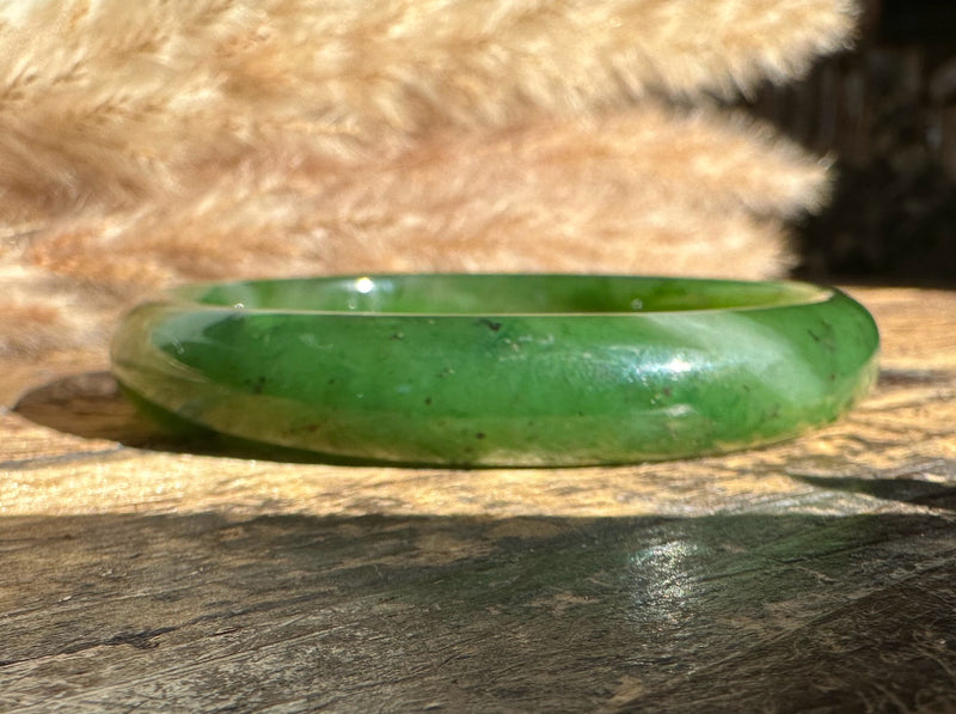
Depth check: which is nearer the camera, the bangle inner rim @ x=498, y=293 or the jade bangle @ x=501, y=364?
Of the two, the bangle inner rim @ x=498, y=293 and the jade bangle @ x=501, y=364, the one nearest the camera is the jade bangle.
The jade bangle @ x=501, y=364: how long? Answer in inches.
The actual length of the jade bangle @ x=501, y=364 is close to 2.5 in.
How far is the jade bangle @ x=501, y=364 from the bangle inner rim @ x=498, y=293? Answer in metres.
The 3D distance between the jade bangle @ x=501, y=364 and the bangle inner rim @ x=498, y=293 comes to 0.047 m.
